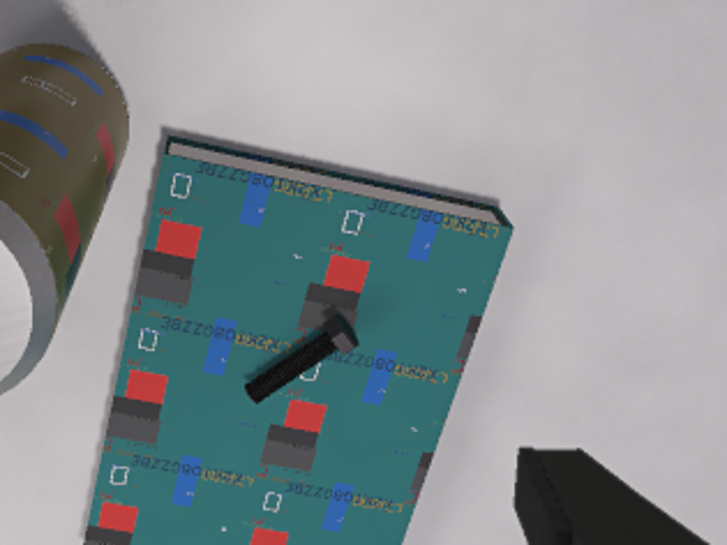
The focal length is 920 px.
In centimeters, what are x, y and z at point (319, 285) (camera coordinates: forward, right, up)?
(30.9, -1.5, -0.4)

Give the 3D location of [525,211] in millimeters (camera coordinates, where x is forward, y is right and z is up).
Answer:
(329, 56, 22)

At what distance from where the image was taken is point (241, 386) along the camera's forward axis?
1.055 ft

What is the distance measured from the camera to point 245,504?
34.3 cm

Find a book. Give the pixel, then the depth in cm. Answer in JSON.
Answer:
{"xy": [324, 437], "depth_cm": 33.4}

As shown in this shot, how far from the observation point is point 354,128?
30.8 cm

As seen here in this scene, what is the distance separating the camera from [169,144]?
11.87 inches

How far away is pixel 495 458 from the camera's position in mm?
372

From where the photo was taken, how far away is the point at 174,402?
321mm

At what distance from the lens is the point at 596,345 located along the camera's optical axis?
1.166 ft

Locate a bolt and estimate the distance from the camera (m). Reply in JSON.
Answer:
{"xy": [303, 359], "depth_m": 0.310}

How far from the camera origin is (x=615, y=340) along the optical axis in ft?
1.166
